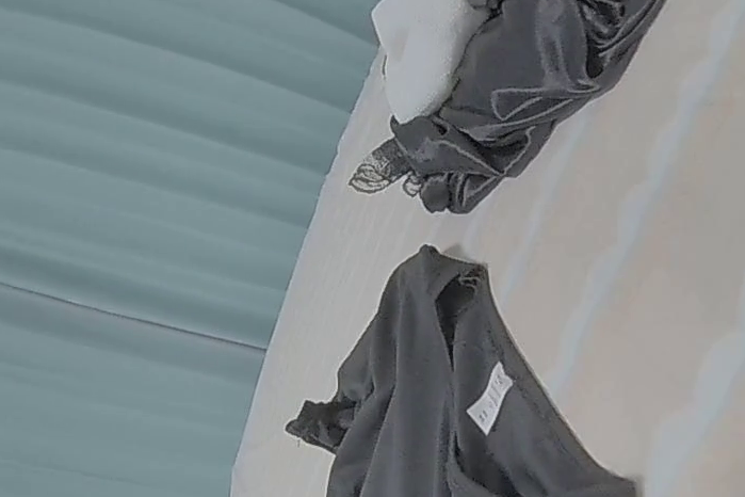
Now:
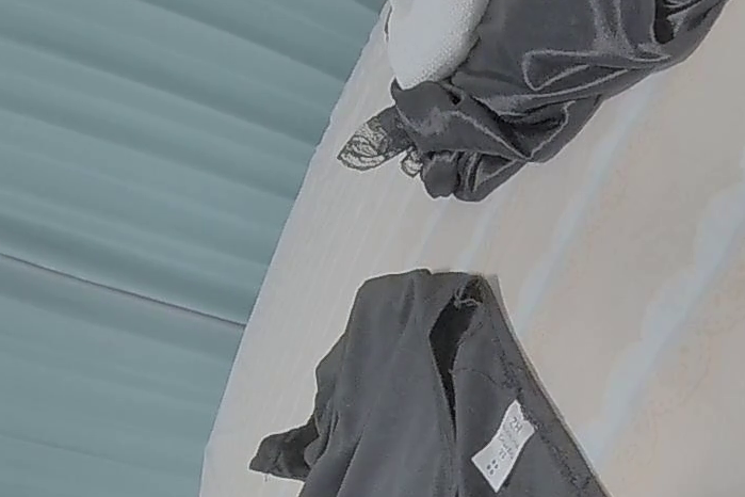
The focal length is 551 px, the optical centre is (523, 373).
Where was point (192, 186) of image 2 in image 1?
[208, 217]
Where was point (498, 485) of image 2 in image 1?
[488, 429]
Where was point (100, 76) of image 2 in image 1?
[116, 117]
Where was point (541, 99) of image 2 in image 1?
[508, 127]
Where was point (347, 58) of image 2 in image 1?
[347, 90]
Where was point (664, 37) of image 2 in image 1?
[595, 72]
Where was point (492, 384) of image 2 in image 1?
[482, 351]
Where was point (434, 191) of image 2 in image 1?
[431, 207]
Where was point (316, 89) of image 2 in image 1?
[318, 119]
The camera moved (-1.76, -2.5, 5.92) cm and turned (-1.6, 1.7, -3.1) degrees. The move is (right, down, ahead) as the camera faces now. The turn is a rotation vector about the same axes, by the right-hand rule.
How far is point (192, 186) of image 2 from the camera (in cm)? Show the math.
Match in image 1: (208, 217)
Lens distortion: too large to triangulate
Depth by eye ≈ 134.4 cm
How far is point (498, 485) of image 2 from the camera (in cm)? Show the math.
Match in image 1: (488, 429)
Lens distortion: small
With the camera's turn undone = (488, 429) rotated by (1.6, -1.7, 3.1) degrees = (469, 411)
Parallax in y = 411 - 485 = -74 px
Pixels from centre = 411 - 373 = 38 px
Depth = (focal length × move down - pixels from centre × move ahead) / parallax = (551 × (-2.5) - 38 × 5.92) / (-74) = (-1377.5 - 224.96) / (-74) = -1602.46 / (-74) = 21.7 cm
